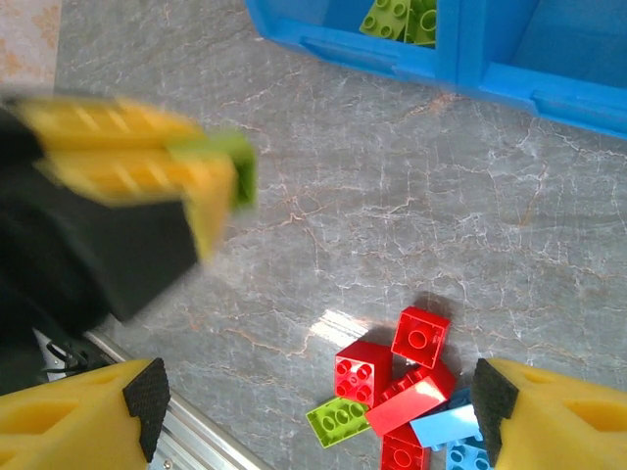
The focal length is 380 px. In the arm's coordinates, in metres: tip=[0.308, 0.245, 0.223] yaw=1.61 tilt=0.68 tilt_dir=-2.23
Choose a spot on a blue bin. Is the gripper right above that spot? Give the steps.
Blue bin: pixel (545, 58)
Spot straight below the gripper: (473, 273)
Offset right in the picture ≈ 0.042 m
Offset up in the picture ≈ 0.137 m
Picture right, in the arm's axes = (cos(yaw), sin(yaw)) = (cos(1.61), sin(1.61)) = (-0.039, 0.999)
Picture up, in the arm's axes = (-sin(yaw), cos(yaw)) = (-0.999, -0.039)
Move = offset right · picture right + offset up · picture up = 0.042 · (-0.039, 0.999) + 0.137 · (-0.999, -0.039) = (-0.139, 0.037) m
Target = tip + move = (0.308, 0.245) + (-0.139, 0.037) = (0.169, 0.282) m
Length of the move = √((-0.139)² + 0.037²) = 0.144 m
Lined up (within 0.02 m)? 0.144 ≥ 0.02, so no
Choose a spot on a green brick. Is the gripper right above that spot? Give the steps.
Green brick: pixel (338, 420)
Spot straight below the gripper: (473, 273)
Offset right in the picture ≈ -0.100 m
Offset up in the picture ≈ -0.128 m
Picture right, in the arm's axes = (cos(yaw), sin(yaw)) = (cos(1.61), sin(1.61)) = (-0.039, 0.999)
Picture up, in the arm's axes = (-sin(yaw), cos(yaw)) = (-0.999, -0.039)
Move = offset right · picture right + offset up · picture up = -0.100 · (-0.039, 0.999) + (-0.128) · (-0.999, -0.039) = (0.132, -0.095) m
Target = tip + move = (0.308, 0.245) + (0.132, -0.095) = (0.440, 0.150) m
Length of the move = √(0.132² + (-0.095)²) = 0.163 m
Lined up (within 0.02 m)? 0.163 ≥ 0.02, so no
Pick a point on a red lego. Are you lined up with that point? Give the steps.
Red lego: pixel (421, 330)
Spot straight below the gripper: (473, 273)
Offset right in the picture ≈ -0.030 m
Offset up in the picture ≈ -0.039 m
Picture right, in the arm's axes = (cos(yaw), sin(yaw)) = (cos(1.61), sin(1.61)) = (-0.039, 0.999)
Picture up, in the arm's axes = (-sin(yaw), cos(yaw)) = (-0.999, -0.039)
Move = offset right · picture right + offset up · picture up = -0.030 · (-0.039, 0.999) + (-0.039) · (-0.999, -0.039) = (0.040, -0.028) m
Target = tip + move = (0.308, 0.245) + (0.040, -0.028) = (0.348, 0.217) m
Length of the move = √(0.040² + (-0.028)²) = 0.049 m
Lined up (within 0.02 m)? 0.049 ≥ 0.02, so no
